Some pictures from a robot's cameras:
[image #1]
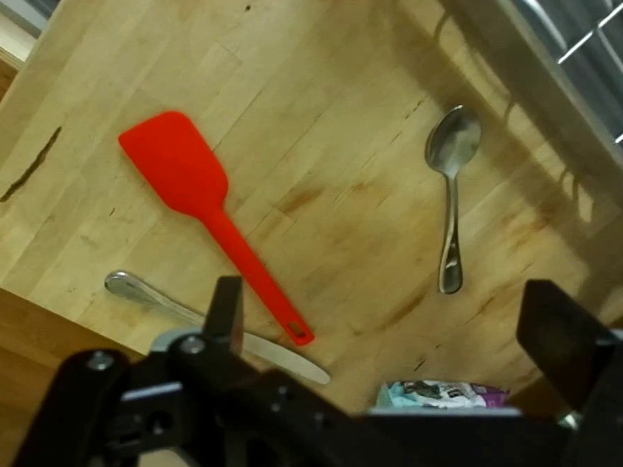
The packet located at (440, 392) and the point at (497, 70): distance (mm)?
326 mm

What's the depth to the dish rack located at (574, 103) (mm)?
292 mm

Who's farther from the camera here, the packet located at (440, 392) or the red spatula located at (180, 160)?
The packet

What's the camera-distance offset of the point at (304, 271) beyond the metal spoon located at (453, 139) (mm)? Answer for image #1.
74 mm

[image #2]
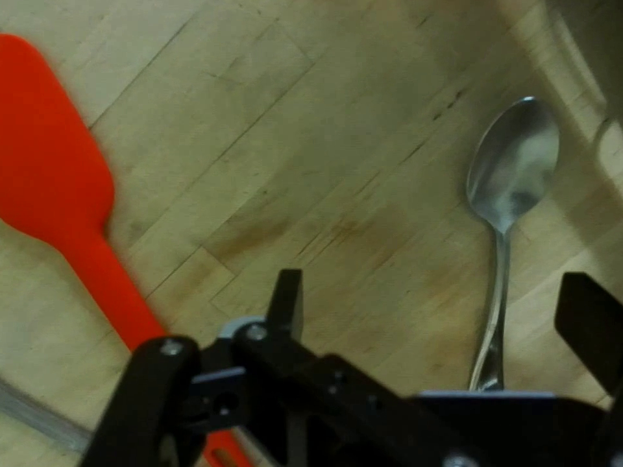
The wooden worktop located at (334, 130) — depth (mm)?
216 mm

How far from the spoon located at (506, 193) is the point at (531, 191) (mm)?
12 mm

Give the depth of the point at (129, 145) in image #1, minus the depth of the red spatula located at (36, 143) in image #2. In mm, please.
170 mm

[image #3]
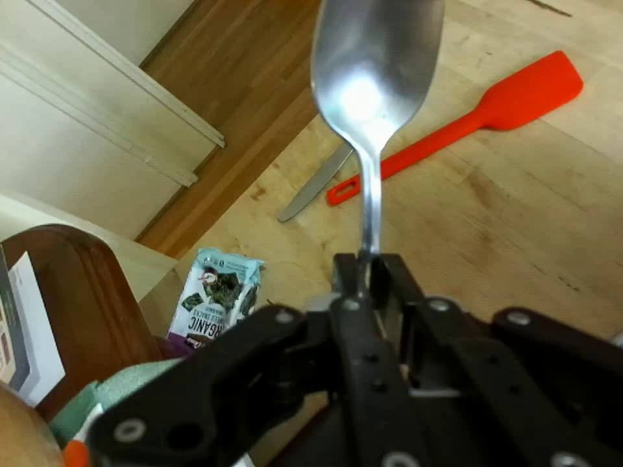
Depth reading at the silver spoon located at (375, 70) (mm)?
158 mm

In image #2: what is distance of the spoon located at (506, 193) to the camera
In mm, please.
218 mm

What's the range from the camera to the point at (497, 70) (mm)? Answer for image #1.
401 mm

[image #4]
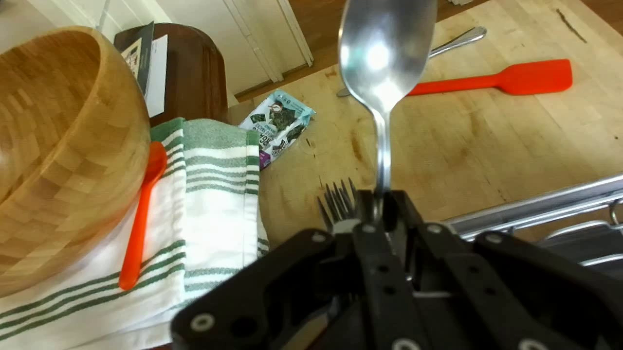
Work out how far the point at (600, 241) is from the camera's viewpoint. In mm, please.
331 mm

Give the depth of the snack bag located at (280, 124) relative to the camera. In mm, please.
557 mm

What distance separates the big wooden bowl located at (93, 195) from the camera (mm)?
268 mm

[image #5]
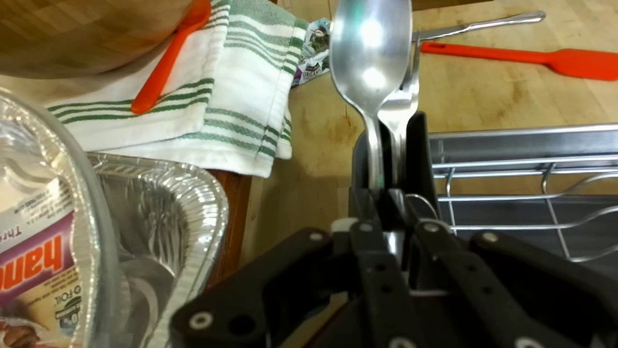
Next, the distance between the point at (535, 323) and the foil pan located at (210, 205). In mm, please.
135 mm

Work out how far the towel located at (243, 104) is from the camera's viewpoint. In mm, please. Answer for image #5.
301 mm

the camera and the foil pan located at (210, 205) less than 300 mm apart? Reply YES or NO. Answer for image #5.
YES

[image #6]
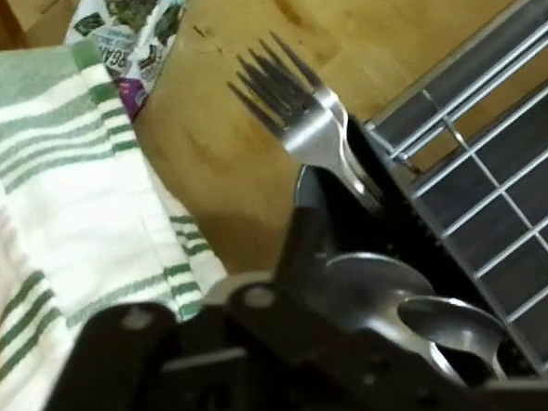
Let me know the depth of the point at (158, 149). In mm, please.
581 mm

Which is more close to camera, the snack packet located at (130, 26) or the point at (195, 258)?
The point at (195, 258)

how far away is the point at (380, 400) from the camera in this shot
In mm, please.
85 mm

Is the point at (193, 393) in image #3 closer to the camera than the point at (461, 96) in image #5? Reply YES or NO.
YES

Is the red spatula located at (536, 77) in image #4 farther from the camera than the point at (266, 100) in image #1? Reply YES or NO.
YES

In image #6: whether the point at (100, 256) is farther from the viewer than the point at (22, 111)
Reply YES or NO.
NO

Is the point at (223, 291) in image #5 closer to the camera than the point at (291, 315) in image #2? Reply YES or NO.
YES

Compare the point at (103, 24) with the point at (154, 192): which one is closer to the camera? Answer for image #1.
The point at (103, 24)

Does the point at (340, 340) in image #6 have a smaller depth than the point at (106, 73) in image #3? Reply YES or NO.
YES

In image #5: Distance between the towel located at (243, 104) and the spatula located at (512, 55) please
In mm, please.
419 mm

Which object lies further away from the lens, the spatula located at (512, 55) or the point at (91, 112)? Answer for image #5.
The spatula located at (512, 55)

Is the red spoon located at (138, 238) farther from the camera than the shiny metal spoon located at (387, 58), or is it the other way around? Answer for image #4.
The red spoon

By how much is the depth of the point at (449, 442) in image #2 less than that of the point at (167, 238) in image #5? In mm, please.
128 mm

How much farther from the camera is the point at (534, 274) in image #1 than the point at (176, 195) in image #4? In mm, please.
156 mm

